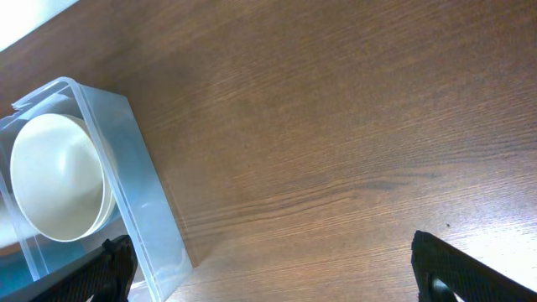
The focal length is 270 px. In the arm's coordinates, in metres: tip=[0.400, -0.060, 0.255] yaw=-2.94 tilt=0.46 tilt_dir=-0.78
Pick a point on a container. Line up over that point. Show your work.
Container: pixel (64, 97)
Spot straight below the gripper: (322, 168)
Gap right in the picture ≈ -0.323 m
Gap up in the picture ≈ 0.089 m
Picture right, in the arm's axes = (cos(yaw), sin(yaw)) = (cos(-2.94), sin(-2.94)) = (-0.980, -0.200)
Picture up, in the arm's axes = (-sin(yaw), cos(yaw)) = (0.200, -0.980)
Move = gap right * picture right + gap up * picture up = -0.323 * (-0.980, -0.200) + 0.089 * (0.200, -0.980) = (0.334, -0.023) m
Goal = tip + move = (0.400, -0.060) + (0.334, -0.023) = (0.734, -0.083) m
Distance to move = sqrt(0.334^2 + (-0.023)^2) = 0.335 m
Lined up before moving (within 0.02 m)? 0.335 >= 0.02, so no
